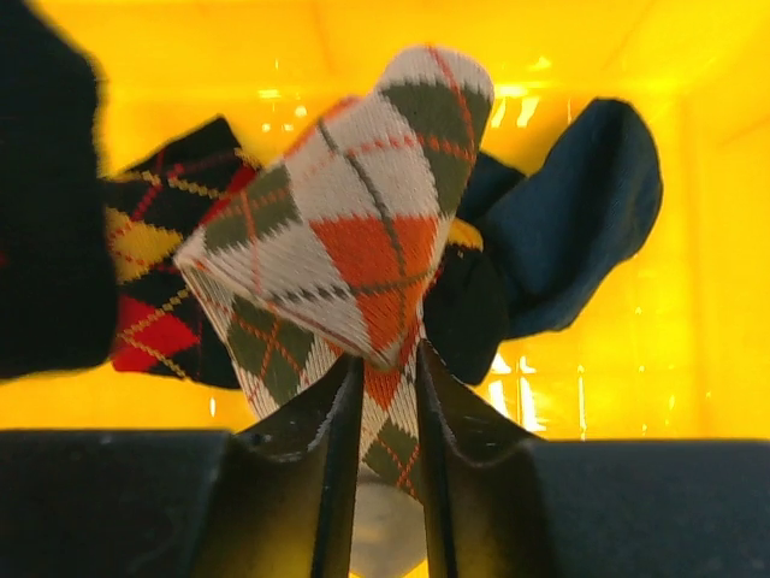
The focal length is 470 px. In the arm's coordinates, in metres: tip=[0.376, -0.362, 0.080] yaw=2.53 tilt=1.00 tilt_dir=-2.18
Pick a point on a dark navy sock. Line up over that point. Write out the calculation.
Dark navy sock: pixel (578, 205)
Where the gripper would land: (386, 349)
Offset right in the image ≈ 0.081 m
Offset up in the image ≈ 0.060 m
Image right, in the arm's axes = (cos(yaw), sin(yaw)) = (cos(2.53), sin(2.53)) = (-0.819, 0.574)
Image up, in the arm's axes = (-sin(yaw), cos(yaw)) = (-0.574, -0.819)
Move = offset right · image right + offset up · image up = 0.081 · (-0.819, 0.574) + 0.060 · (-0.574, -0.819) = (-0.101, -0.003) m
Goal = tip + move = (0.376, -0.362) + (-0.101, -0.003) = (0.275, -0.365) m
Length of the move = √((-0.101)² + (-0.003)²) = 0.101 m
Lined up before the move (within 0.02 m)? 0.101 ≥ 0.02, so no
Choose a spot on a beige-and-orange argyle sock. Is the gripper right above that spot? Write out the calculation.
Beige-and-orange argyle sock: pixel (349, 229)
Where the gripper would land: (386, 349)
Offset right in the image ≈ -0.008 m
Offset up in the image ≈ 0.029 m
Image right, in the arm's axes = (cos(yaw), sin(yaw)) = (cos(2.53), sin(2.53)) = (-0.819, 0.574)
Image up, in the arm's axes = (-sin(yaw), cos(yaw)) = (-0.574, -0.819)
Move = offset right · image right + offset up · image up = -0.008 · (-0.819, 0.574) + 0.029 · (-0.574, -0.819) = (-0.010, -0.028) m
Goal = tip + move = (0.376, -0.362) + (-0.010, -0.028) = (0.366, -0.390) m
Length of the move = √((-0.010)² + (-0.028)²) = 0.030 m
Lined up (within 0.02 m)? 0.030 ≥ 0.02, so no
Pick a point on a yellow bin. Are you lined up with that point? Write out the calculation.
Yellow bin: pixel (181, 48)
Where the gripper would land: (386, 349)
Offset right in the image ≈ -0.083 m
Offset up in the image ≈ 0.122 m
Image right, in the arm's axes = (cos(yaw), sin(yaw)) = (cos(2.53), sin(2.53)) = (-0.819, 0.574)
Image up, in the arm's axes = (-sin(yaw), cos(yaw)) = (-0.574, -0.819)
Move = offset right · image right + offset up · image up = -0.083 · (-0.819, 0.574) + 0.122 · (-0.574, -0.819) = (-0.002, -0.148) m
Goal = tip + move = (0.376, -0.362) + (-0.002, -0.148) = (0.374, -0.510) m
Length of the move = √((-0.002)² + (-0.148)²) = 0.148 m
Lined up (within 0.02 m)? 0.148 ≥ 0.02, so no
